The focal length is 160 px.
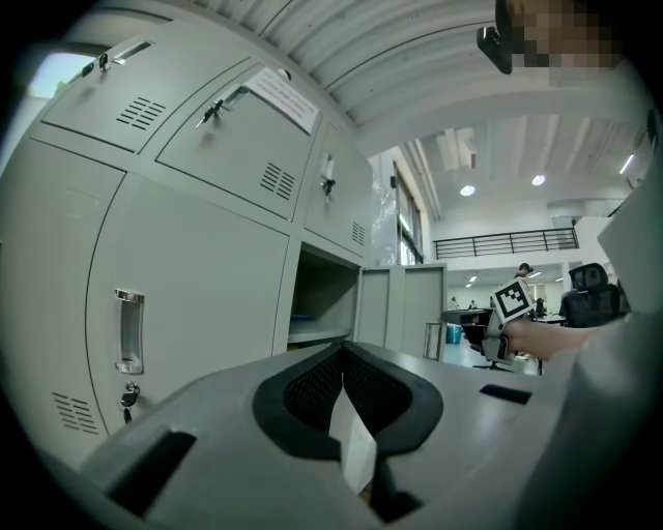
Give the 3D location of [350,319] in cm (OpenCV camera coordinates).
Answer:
(5.3, 18.4, 51.6)

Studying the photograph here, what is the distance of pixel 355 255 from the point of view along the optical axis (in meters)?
0.47

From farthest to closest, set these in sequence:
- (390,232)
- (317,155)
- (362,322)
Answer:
(390,232)
(362,322)
(317,155)

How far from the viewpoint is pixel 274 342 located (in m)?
0.26

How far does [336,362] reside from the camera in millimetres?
93

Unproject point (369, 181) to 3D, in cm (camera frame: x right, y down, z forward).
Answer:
(14.0, -34.4, 58.7)

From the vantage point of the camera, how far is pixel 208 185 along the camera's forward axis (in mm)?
186

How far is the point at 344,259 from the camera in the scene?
17.07 inches

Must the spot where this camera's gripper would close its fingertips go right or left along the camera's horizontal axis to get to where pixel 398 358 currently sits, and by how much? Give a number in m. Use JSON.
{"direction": "right", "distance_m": 0.029}

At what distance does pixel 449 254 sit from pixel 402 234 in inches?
123.01

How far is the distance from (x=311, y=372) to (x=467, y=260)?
6.45 m

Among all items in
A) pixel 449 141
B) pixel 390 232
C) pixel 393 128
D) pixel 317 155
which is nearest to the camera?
pixel 317 155

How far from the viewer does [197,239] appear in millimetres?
178

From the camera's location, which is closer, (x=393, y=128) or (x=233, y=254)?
(x=233, y=254)

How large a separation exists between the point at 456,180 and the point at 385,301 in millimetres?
5716

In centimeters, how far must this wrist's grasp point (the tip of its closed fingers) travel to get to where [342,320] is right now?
45.4

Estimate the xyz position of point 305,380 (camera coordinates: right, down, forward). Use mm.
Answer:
(-15, 57, 66)

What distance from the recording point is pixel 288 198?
0.988 ft

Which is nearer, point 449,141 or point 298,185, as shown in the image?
point 298,185

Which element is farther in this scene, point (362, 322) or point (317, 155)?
point (362, 322)

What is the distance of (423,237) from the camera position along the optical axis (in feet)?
16.49

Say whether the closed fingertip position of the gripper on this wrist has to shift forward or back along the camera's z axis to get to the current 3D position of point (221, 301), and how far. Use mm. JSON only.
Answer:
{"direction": "forward", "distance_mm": 89}

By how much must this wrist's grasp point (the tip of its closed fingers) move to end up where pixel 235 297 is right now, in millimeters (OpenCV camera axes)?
(-162, -4, 106)

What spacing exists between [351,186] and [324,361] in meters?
0.52

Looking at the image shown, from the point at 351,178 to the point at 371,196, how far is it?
0.14 meters

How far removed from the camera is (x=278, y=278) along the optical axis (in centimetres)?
27.6

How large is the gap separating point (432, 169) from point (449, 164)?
51.4 cm
